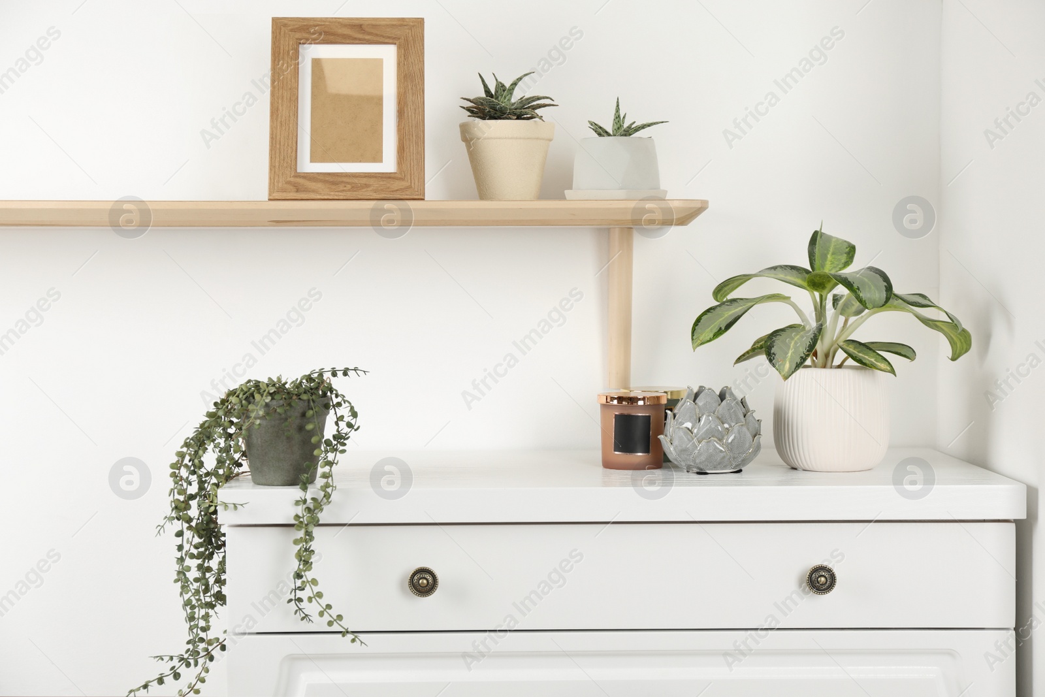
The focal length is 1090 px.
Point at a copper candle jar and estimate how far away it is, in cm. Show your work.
Position in the image: (631, 428)
Endpoints: (631, 468), (632, 391)
Size in the image = √((632 - 631)² + (468 - 391)²) = 77 px
Real size ≈ 9.9 cm
Depth = focal length · real size / size in the image = 1090 · 9.9 / 77 = 140.1 cm
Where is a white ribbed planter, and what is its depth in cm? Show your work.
Position in the image: (832, 419)
Endpoints: (773, 428), (888, 411)
Size in the image = √((888 - 773)² + (428 - 411)²) = 116 px
Real size ≈ 14.7 cm
Depth = focal length · real size / size in the image = 1090 · 14.7 / 116 = 138.1 cm
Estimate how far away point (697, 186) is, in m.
1.588
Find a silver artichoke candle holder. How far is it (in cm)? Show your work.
Position in the image: (712, 432)
Endpoints: (663, 430), (761, 434)
Size in the image = √((761 - 663)² + (434 - 430)²) = 98 px
Real size ≈ 12.1 cm
Depth = focal length · real size / size in the image = 1090 · 12.1 / 98 = 134.6 cm
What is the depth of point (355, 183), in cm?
141.6
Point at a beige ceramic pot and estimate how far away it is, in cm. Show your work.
Position in the image: (507, 157)
Endpoints: (461, 132), (543, 176)
Size in the image = √((543 - 461)² + (176 - 132)²) = 93 px
Real size ≈ 12.4 cm
Depth = focal length · real size / size in the image = 1090 · 12.4 / 93 = 145.3 cm
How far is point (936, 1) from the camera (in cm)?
157.1
